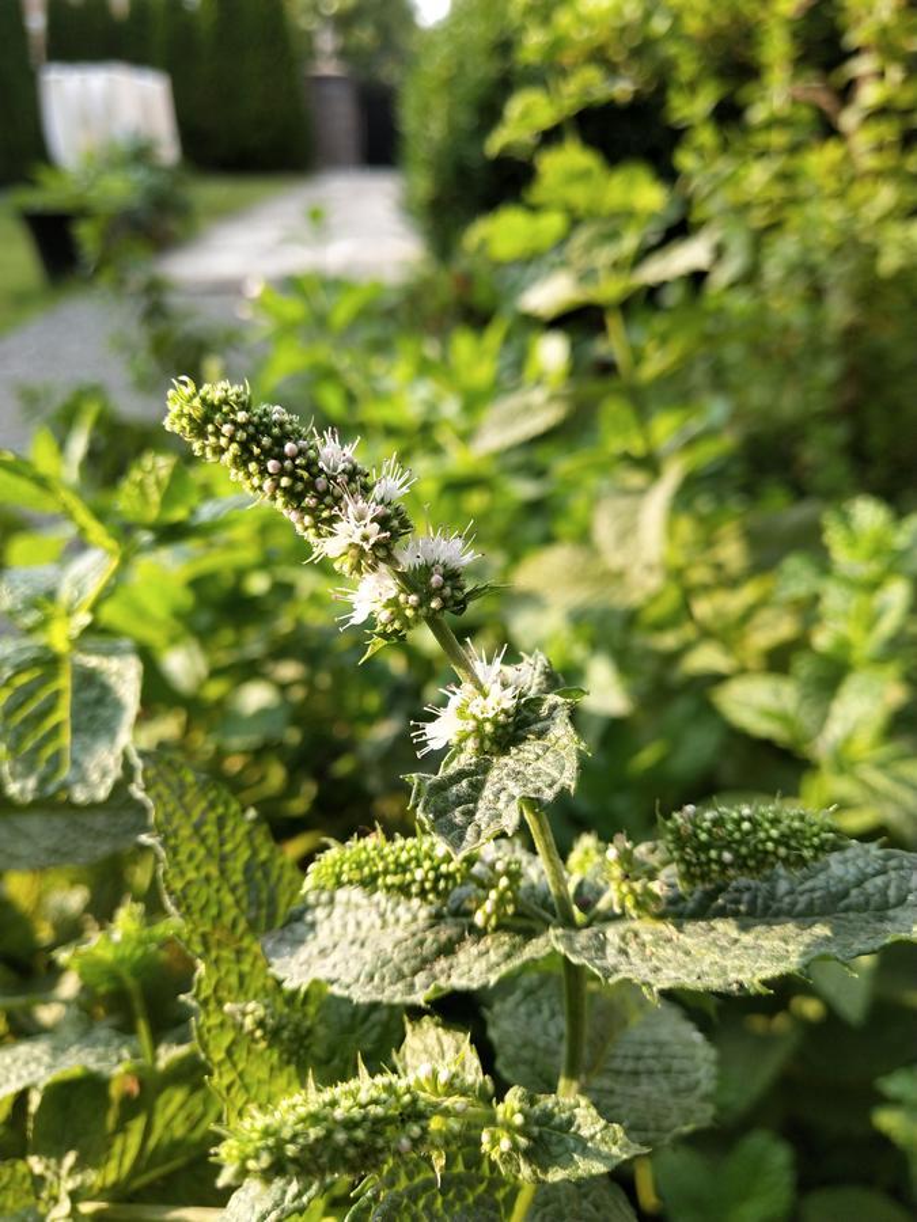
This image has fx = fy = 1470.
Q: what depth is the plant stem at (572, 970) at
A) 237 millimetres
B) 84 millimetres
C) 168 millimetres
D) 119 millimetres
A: A) 237 millimetres
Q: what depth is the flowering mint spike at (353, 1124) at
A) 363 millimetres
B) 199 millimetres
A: B) 199 millimetres
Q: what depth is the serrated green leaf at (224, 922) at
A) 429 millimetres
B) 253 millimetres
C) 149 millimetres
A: B) 253 millimetres
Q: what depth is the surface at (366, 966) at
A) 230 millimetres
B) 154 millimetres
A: A) 230 millimetres
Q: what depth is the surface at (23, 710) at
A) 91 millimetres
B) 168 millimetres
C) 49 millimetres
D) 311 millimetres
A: D) 311 millimetres
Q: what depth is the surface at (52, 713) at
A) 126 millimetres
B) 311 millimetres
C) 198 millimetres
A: B) 311 millimetres
